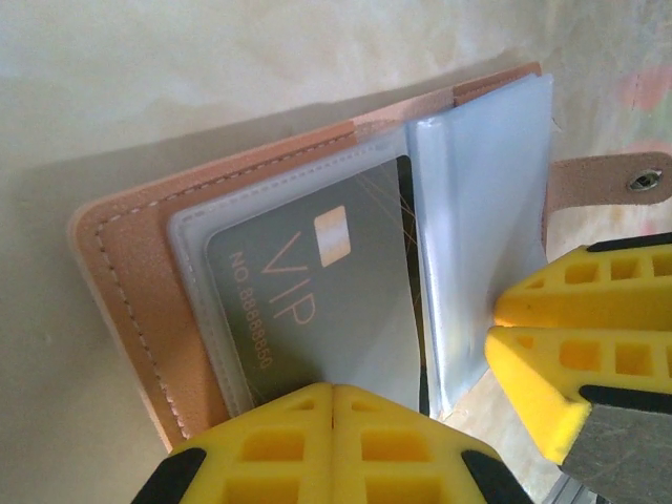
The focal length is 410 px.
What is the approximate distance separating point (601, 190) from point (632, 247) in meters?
0.030

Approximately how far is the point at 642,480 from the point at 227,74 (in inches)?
5.48

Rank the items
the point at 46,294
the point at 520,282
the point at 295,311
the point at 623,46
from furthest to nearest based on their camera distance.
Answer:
the point at 623,46 → the point at 520,282 → the point at 295,311 → the point at 46,294

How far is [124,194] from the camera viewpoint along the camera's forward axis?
63mm

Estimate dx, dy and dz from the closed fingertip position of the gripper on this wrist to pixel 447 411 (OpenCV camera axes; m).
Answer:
(0.037, 0.016, 0.039)

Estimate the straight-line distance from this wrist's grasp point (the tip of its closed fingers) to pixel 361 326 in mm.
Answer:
19

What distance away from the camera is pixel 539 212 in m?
0.158

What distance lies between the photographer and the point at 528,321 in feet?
0.461

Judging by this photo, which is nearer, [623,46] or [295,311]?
[295,311]

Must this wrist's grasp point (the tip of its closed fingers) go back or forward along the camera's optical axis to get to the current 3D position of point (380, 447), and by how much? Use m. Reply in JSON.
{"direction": "back", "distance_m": 0.022}

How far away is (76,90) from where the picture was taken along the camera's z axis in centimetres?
6.1

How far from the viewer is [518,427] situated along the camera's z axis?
0.197 metres

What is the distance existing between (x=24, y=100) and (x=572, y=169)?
0.168m

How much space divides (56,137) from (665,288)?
0.487 ft

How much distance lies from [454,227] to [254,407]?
7.3 centimetres

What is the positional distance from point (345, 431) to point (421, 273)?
54 millimetres

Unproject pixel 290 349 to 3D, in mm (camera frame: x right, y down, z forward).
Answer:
(-8, 19, 84)

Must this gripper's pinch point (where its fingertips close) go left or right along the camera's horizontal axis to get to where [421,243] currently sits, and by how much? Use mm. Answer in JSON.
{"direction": "right", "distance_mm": 24}

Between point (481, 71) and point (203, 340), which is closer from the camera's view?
point (203, 340)

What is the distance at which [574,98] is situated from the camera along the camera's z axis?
182 mm

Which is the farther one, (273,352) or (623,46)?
(623,46)

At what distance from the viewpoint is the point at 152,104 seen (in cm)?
6.9

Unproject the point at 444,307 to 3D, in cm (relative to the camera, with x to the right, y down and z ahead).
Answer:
(3.4, 1.5, 12.0)

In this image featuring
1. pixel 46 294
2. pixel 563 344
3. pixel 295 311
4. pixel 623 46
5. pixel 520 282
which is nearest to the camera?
pixel 46 294

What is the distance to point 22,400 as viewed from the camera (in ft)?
0.206

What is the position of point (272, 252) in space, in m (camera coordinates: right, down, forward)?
(-0.011, -0.001, 0.077)

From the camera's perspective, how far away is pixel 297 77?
8.7cm
